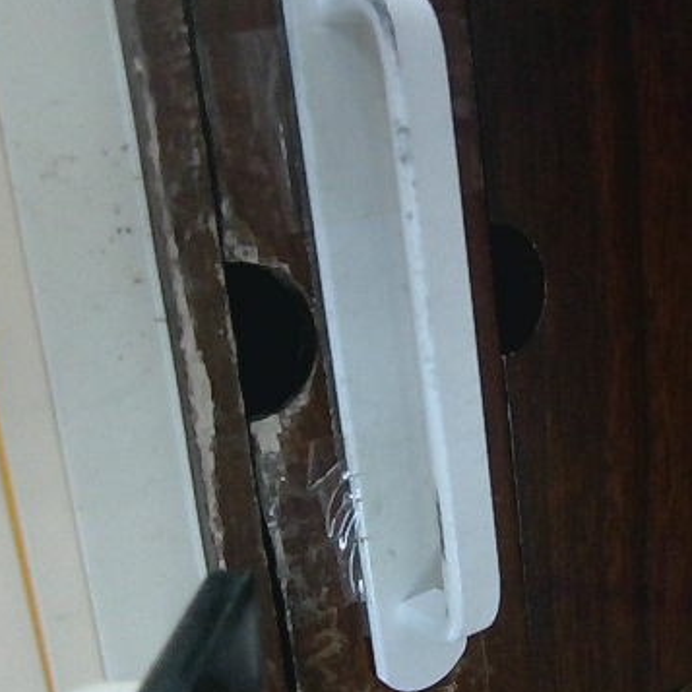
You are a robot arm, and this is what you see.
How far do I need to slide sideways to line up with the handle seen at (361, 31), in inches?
Approximately 1.4 in to the left.
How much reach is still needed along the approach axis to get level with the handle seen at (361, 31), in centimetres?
7.7 cm forward.
